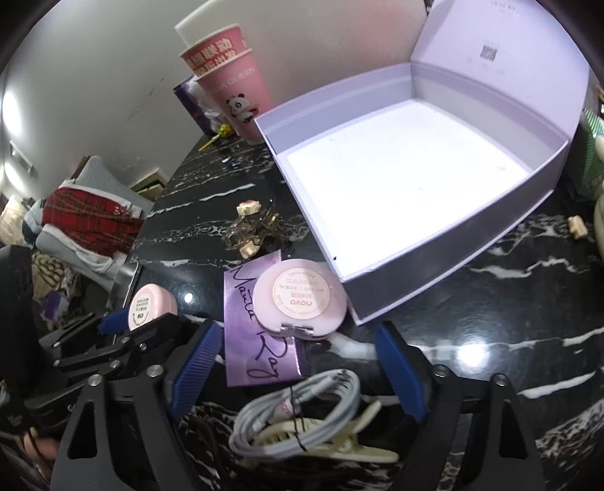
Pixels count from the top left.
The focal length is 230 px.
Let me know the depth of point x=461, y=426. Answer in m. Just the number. 0.077
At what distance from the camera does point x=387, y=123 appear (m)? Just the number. 0.222
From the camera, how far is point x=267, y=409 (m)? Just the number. 0.113
